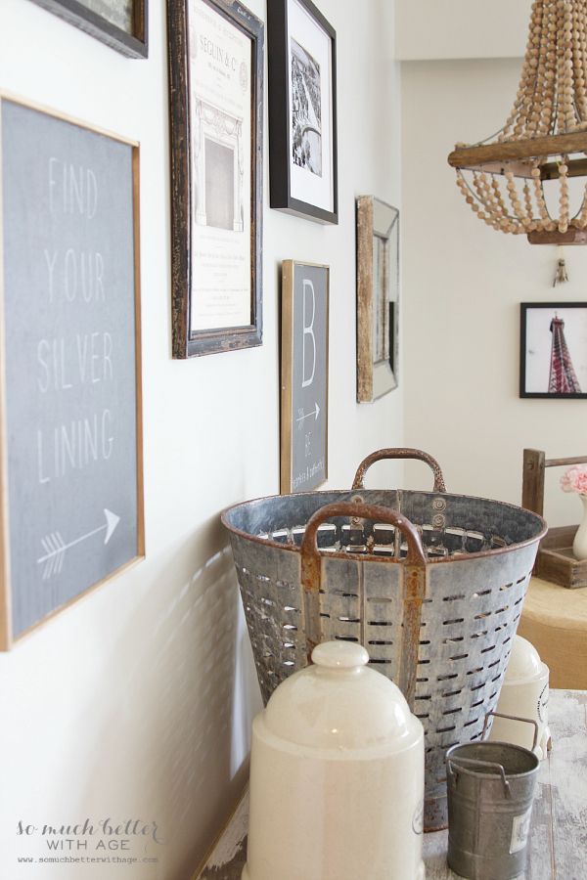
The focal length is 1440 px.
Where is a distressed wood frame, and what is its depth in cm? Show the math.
Position in the image: (367, 297)
Endpoints: (375, 399), (377, 199)
Apparent size = √((377 - 375)² + (399 - 199)²) = 200 px
Real size ≈ 43.4 cm
Depth = focal length · real size / apparent size = 1440 · 43.4 / 200 = 312.5 cm
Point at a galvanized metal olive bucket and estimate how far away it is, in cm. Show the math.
Position in the image: (392, 595)
Endpoints: (228, 510), (507, 657)
Apparent size = √((507 - 228)² + (657 - 510)²) = 315 px
Real size ≈ 40.5 cm
Depth = focal length · real size / apparent size = 1440 · 40.5 / 315 = 185.1 cm
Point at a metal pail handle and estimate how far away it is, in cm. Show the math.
Position in the image: (410, 580)
Endpoints: (330, 506), (412, 701)
Apparent size = √((412 - 330)² + (701 - 506)²) = 212 px
Real size ≈ 26.2 cm
Depth = focal length · real size / apparent size = 1440 · 26.2 / 212 = 178.0 cm
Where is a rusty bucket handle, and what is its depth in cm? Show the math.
Position in the image: (356, 514)
Endpoints: (300, 548), (412, 523)
Apparent size = √((412 - 300)² + (548 - 523)²) = 115 px
Real size ≈ 13.8 cm
Depth = focal length · real size / apparent size = 1440 · 13.8 / 115 = 172.8 cm
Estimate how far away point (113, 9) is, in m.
1.606
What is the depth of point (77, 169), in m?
1.535
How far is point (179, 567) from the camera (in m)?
1.884
